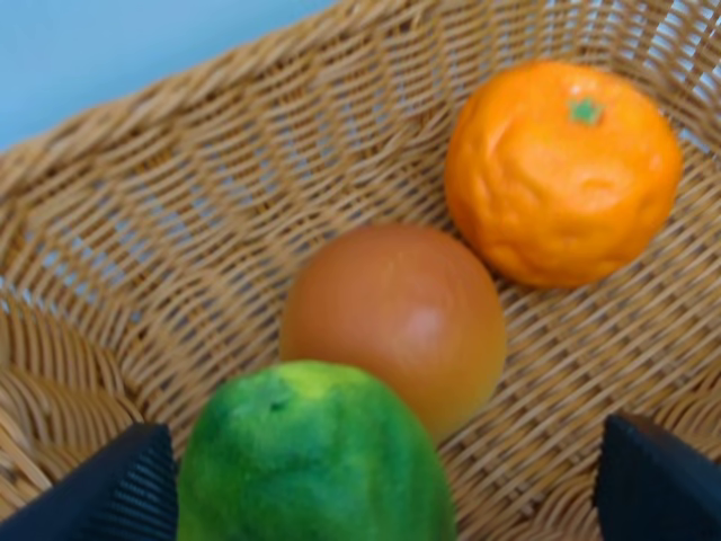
[request] Is the spot at pixel <473, 283> or is the spot at pixel <655, 397> the farther one from the camera?
[reply] the spot at pixel <655, 397>
[request] Give an estimate of the distance between the spot at pixel <89, 390> and the spot at pixel <473, 283>. Report lengths in cm. A rough figure will do. Say it as you would aloud.
[reply] eleven centimetres
[request] what's the real distance the spot at pixel <703, 344> to the spot at pixel <168, 183>
Report lengths in cm. A rough figure will do. Say it as you would aloud.
[reply] eighteen centimetres
[request] camera to the spot at pixel <166, 114> distance pls
Report lengths in cm. A rough figure will do. Say it as you would aloud.
[reply] nineteen centimetres
[request] Who's closer to the camera, the spot at pixel <168, 183> or the spot at pixel <648, 469>?
[reply] the spot at pixel <648, 469>
[request] I want to know how far the spot at pixel <703, 344> is from the camera. Report lengths in cm. A rough figure will do. Say it as you would aloud.
[reply] twenty-three centimetres
